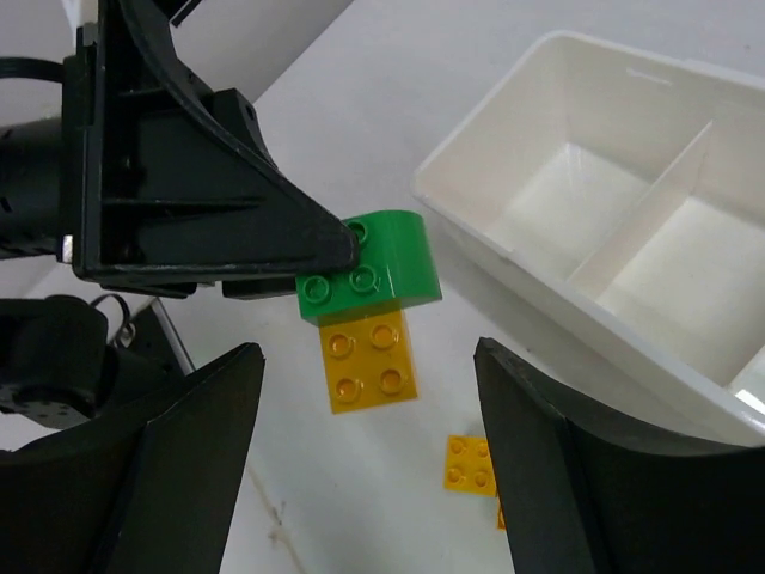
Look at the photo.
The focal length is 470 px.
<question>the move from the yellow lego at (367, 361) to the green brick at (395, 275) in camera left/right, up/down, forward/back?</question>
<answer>Right by 0.9 cm, then up by 3.0 cm, then back by 1.1 cm.</answer>
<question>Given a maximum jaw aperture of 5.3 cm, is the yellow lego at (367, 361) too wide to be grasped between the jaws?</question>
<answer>No.</answer>
